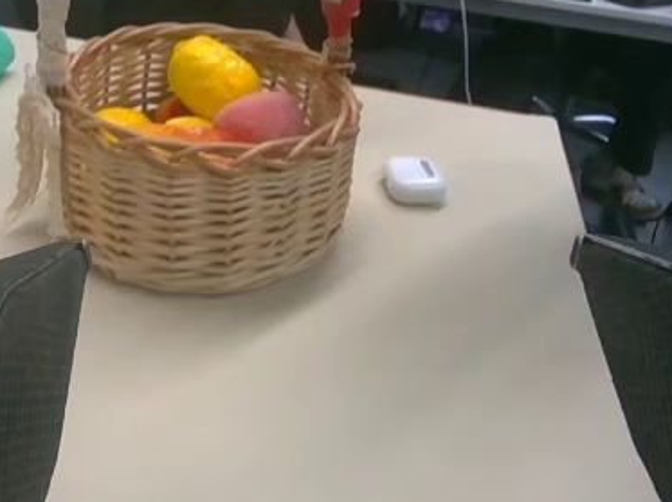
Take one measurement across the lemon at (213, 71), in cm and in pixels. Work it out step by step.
Actual span: about 5.2 cm
Endpoints: (183, 102), (235, 50)
Apparent span = sqrt((235 - 183)^2 + (102 - 50)^2) = 74 px
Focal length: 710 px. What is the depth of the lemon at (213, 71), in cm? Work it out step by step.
Distance from the camera = focal length * actual span / apparent span = 710 * 5.2 / 74 = 49.9 cm
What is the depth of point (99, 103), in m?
0.507
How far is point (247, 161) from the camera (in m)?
0.372
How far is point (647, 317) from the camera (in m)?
0.084
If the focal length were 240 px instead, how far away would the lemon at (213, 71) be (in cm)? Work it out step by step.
Distance from the camera = focal length * actual span / apparent span = 240 * 5.2 / 74 = 16.9 cm
